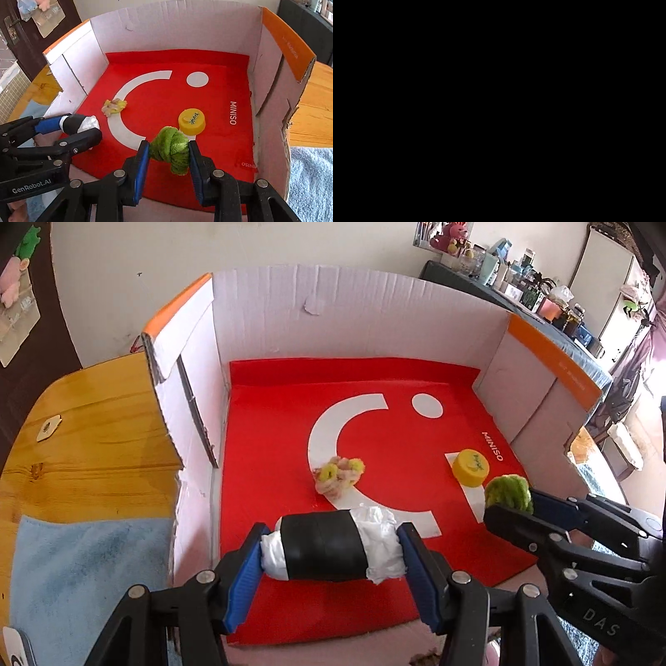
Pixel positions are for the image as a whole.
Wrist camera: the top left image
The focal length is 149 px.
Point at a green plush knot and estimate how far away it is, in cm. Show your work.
Position in the image: (171, 147)
Endpoints: (165, 162), (185, 135)
Size in pixels = √((185 - 165)² + (162 - 135)²) = 34 px
Real size ≈ 2.5 cm
Depth = focal length · real size / size in pixels = 149 · 2.5 / 34 = 11.0 cm
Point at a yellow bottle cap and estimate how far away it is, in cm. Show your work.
Position in the image: (192, 121)
Endpoints: (178, 124), (204, 120)
Size in pixels = √((204 - 178)² + (124 - 120)²) = 26 px
Real size ≈ 2.9 cm
Depth = focal length · real size / size in pixels = 149 · 2.9 / 26 = 16.6 cm
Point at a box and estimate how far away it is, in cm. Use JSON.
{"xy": [286, 49], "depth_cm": 8.4}
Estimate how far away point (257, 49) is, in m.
0.17
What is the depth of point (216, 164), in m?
0.13
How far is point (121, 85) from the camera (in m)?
0.24
